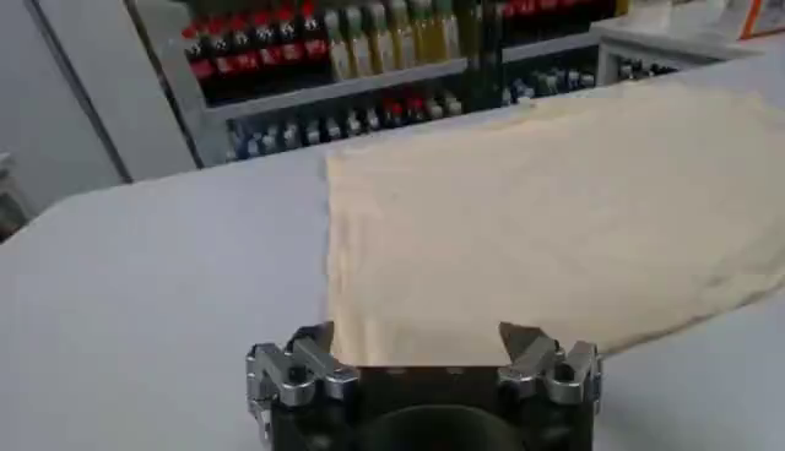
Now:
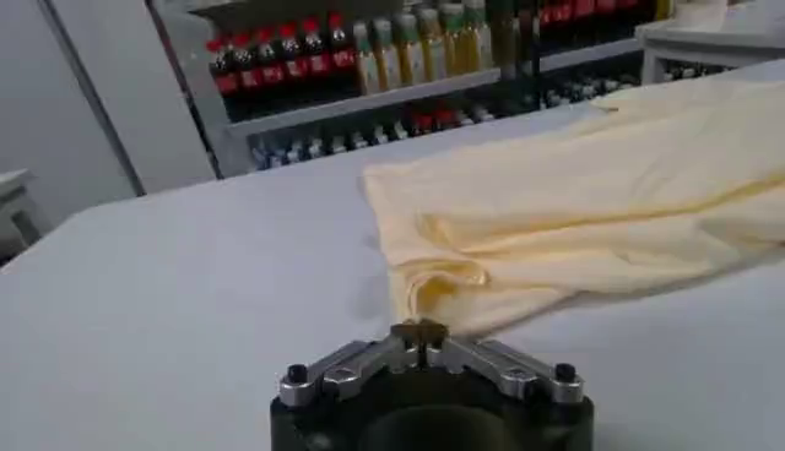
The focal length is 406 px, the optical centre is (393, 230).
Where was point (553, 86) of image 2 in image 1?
[521, 75]
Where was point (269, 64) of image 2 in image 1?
[243, 51]
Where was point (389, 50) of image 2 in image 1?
[360, 39]
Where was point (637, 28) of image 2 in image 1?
[592, 25]
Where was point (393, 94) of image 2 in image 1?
[364, 82]
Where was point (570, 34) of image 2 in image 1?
[535, 26]
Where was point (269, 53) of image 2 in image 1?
[243, 40]
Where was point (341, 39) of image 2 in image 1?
[313, 28]
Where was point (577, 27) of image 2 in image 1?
[540, 20]
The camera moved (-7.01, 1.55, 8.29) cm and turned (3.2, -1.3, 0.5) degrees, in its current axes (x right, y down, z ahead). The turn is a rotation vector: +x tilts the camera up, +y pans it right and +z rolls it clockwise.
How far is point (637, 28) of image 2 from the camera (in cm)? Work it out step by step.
Match in image 1: (592, 25)
Lens distortion: small
Without the rotation = (592, 25) rotated by (-3.2, 1.3, -0.5) degrees = (596, 49)
Parallax in x = 596 − 637 = -41 px
Pixels from centre = 596 − 393 = 203 px
Depth = (focal length × move right − pixels from centre × move ahead) ÷ parallax = (406 × (-7.01) − 203 × 8.29) ÷ (-41) = (-2846.06 − 1682.87) ÷ (-41) = -4528.93 ÷ (-41) = 110.5 cm
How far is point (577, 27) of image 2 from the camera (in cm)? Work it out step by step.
Match in image 1: (540, 20)
Lens distortion: small
Without the rotation = (540, 20) rotated by (-3.2, 1.3, -0.5) degrees = (545, 45)
Parallax in x = 545 − 577 = -32 px
Pixels from centre = 545 − 393 = 152 px
Depth = (focal length × move right − pixels from centre × move ahead) ÷ parallax = (406 × (-7.01) − 152 × 8.29) ÷ (-32) = (-2846.06 − 1260.08) ÷ (-32) = -4106.14 ÷ (-32) = 128.3 cm
